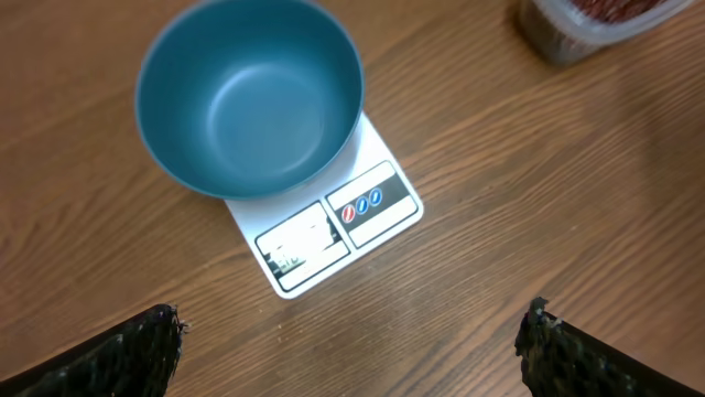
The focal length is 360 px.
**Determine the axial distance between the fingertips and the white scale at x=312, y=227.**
Roughly 204mm ahead of the tips.

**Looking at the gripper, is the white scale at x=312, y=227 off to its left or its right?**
Hmm, left.

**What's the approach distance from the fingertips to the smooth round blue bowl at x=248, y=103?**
Around 263mm forward.

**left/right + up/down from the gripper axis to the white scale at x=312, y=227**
You'd move 37mm left and 91mm down.

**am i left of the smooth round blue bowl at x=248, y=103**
No

